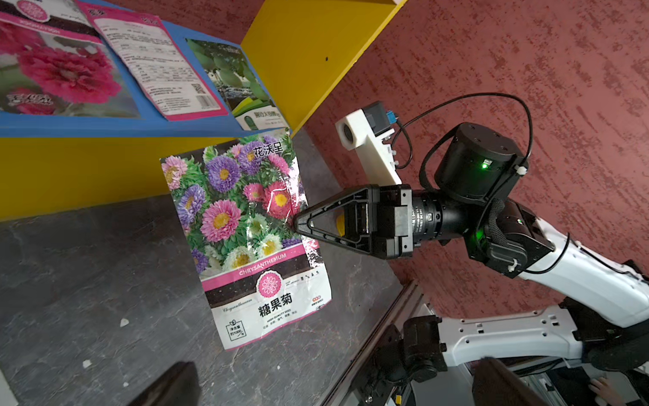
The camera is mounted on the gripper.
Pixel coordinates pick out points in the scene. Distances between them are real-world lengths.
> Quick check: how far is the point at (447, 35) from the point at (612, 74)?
About 13.1in, straight-line.
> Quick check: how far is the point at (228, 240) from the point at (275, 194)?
About 2.2in, straight-line.
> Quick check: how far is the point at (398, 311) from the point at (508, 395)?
About 26.9in, straight-line.
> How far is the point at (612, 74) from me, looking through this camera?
The depth is 21.4in.
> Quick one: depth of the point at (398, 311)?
About 28.0in from the camera.
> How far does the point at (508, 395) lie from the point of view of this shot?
Looks like 2.9in.
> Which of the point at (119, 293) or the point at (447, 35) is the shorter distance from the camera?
The point at (119, 293) is in front.
